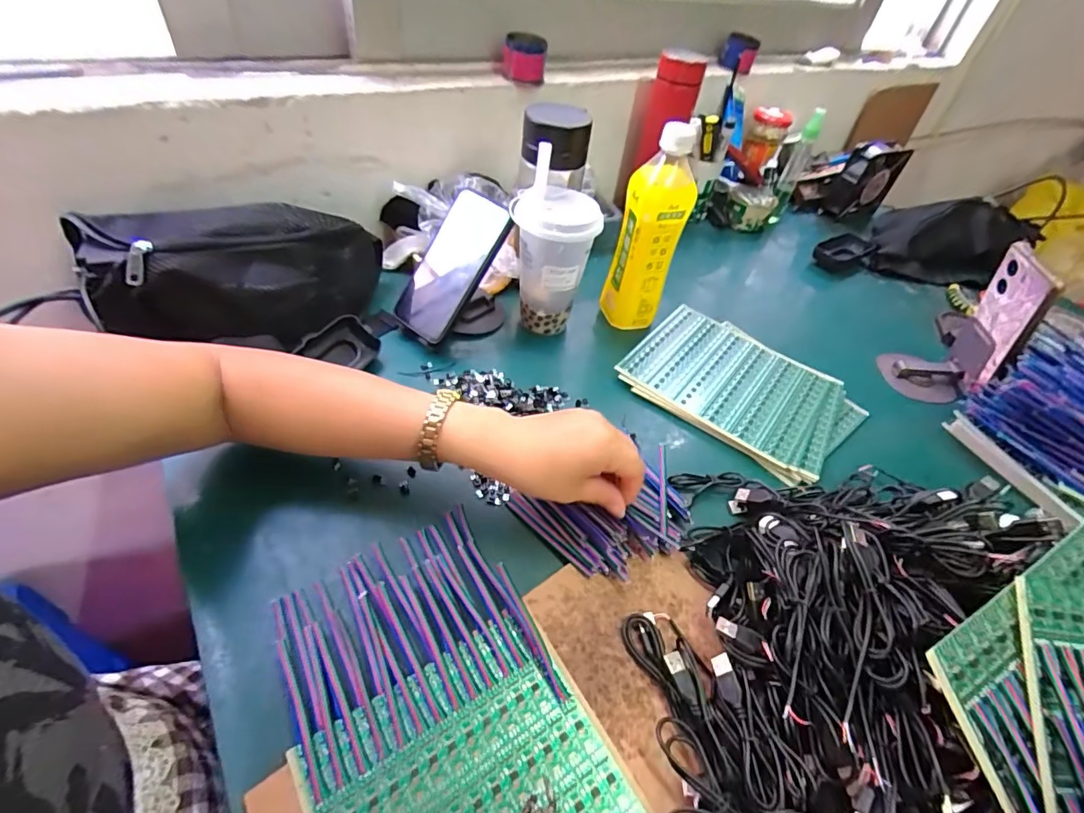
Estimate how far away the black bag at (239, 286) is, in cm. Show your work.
Edge pixels: (77, 275), (379, 275)
True size parallel to the image plane ~ 30.1 cm
Size in the image = 379 - 77 = 302 px
Focal length ~ 500 px
Distance = focal length * true size / size in the image = 500 * 30.1 / 302 = 49.8 cm
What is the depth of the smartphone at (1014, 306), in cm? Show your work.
Edge pixels: (1043, 265), (967, 389)
True size parallel to the image plane ~ 15.6 cm
Size in the image = sqrt((1043 - 967)**2 + (389 - 265)**2) = 145 px
Distance = focal length * true size / size in the image = 500 * 15.6 / 145 = 53.8 cm
